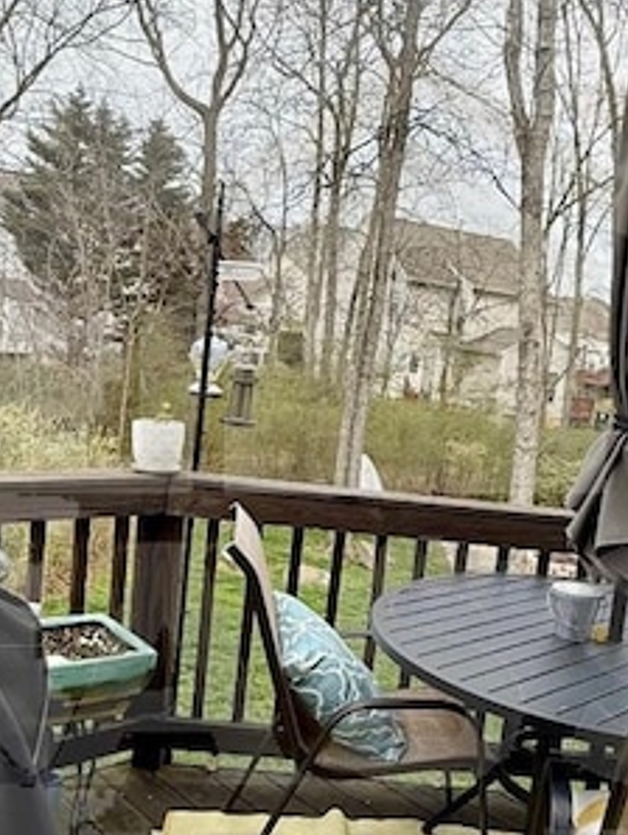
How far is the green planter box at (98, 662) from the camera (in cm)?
277.0
